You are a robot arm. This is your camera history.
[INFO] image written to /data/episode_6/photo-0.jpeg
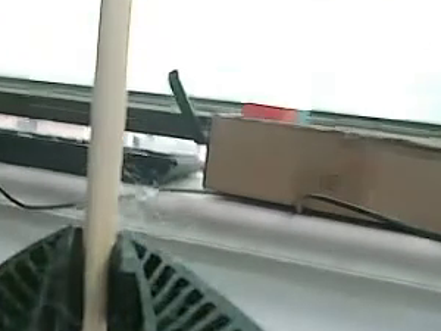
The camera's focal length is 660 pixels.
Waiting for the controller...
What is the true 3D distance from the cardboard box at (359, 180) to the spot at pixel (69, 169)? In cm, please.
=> 18.8
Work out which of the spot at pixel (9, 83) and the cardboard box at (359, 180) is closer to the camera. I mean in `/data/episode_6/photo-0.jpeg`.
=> cardboard box at (359, 180)
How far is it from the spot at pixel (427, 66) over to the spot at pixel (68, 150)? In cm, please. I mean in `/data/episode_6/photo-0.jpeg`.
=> 45.0
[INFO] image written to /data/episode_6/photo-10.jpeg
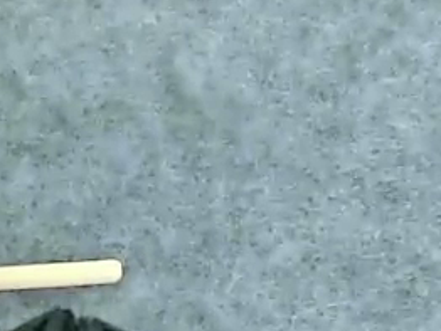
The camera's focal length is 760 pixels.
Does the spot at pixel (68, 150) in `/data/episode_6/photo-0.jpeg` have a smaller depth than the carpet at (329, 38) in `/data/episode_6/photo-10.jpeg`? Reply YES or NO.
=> NO.
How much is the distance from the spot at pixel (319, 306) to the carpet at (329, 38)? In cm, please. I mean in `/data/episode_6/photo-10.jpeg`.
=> 8.4
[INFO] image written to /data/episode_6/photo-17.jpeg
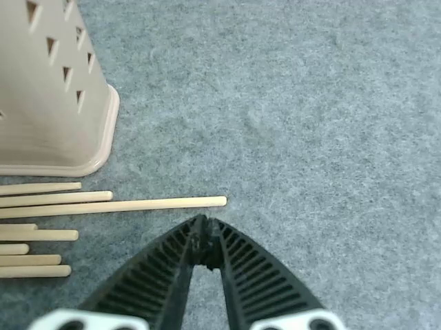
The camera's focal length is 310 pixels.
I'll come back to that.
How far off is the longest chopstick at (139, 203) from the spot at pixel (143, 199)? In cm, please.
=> 0.5
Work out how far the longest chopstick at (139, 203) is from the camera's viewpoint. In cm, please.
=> 17.6
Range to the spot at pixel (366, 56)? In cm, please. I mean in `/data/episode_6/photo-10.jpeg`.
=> 22.8
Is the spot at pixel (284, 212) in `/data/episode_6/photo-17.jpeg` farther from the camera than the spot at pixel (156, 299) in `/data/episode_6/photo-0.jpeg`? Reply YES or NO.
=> YES.
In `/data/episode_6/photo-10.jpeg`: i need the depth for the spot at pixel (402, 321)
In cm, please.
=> 18.7
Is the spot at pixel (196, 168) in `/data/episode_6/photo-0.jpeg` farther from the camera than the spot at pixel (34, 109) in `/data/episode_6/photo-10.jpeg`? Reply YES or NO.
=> YES.
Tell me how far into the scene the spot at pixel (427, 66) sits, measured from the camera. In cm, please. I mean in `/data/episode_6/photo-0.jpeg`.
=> 74.0
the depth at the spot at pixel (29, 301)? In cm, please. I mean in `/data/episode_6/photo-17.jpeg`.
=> 15.2
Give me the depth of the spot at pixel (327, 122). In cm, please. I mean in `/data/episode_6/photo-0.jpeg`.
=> 79.1
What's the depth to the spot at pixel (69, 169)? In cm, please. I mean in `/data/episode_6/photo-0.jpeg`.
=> 44.3
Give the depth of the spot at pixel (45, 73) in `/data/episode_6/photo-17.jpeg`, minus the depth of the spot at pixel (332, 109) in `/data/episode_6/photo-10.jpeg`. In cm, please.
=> -8.9
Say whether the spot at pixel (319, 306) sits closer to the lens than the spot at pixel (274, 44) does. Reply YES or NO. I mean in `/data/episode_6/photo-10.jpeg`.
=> YES.
